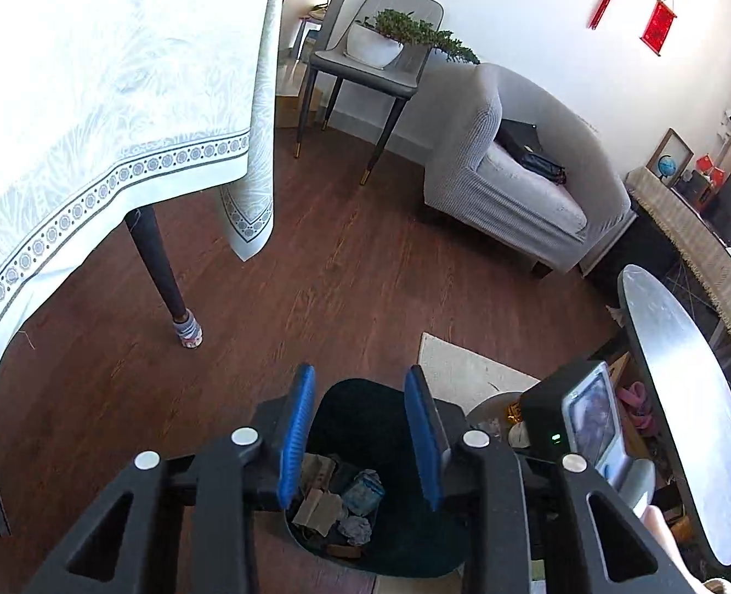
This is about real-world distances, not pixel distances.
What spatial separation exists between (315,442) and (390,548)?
22.9 cm

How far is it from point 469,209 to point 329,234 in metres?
0.488

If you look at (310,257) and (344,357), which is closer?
(344,357)

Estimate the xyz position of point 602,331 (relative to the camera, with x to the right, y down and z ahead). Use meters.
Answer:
(1.102, 0.167, 1.277)

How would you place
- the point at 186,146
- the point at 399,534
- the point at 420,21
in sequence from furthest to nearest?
the point at 420,21 > the point at 399,534 > the point at 186,146

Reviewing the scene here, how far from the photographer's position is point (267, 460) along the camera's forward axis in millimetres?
75

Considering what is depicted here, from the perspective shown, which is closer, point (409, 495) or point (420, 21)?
point (409, 495)

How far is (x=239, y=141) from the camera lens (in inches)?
11.02

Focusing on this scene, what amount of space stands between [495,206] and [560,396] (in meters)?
1.037

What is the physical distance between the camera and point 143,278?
676 millimetres

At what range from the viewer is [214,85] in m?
0.219

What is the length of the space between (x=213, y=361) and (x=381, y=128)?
1.395 metres

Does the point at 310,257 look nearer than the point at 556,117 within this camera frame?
Yes

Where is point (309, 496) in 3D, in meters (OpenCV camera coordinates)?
(-0.093, 0.333, 0.488)

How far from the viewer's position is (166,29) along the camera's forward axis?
0.145m

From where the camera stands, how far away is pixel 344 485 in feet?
1.814

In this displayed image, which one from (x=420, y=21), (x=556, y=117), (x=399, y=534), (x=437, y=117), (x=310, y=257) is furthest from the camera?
(x=437, y=117)

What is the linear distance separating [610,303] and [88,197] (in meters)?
2.034

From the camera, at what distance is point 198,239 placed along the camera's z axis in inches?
32.14

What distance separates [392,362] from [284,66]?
2.640 m

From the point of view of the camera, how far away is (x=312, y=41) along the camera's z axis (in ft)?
8.220

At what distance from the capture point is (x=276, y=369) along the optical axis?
67.0 cm

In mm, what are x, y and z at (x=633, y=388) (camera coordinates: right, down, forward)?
(376, 131, 350)
